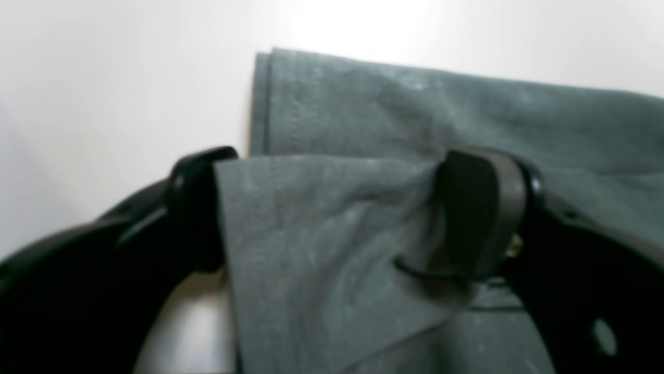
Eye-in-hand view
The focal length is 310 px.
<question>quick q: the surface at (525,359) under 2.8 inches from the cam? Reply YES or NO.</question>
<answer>NO</answer>
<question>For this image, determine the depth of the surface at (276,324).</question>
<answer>about 83 millimeters</answer>
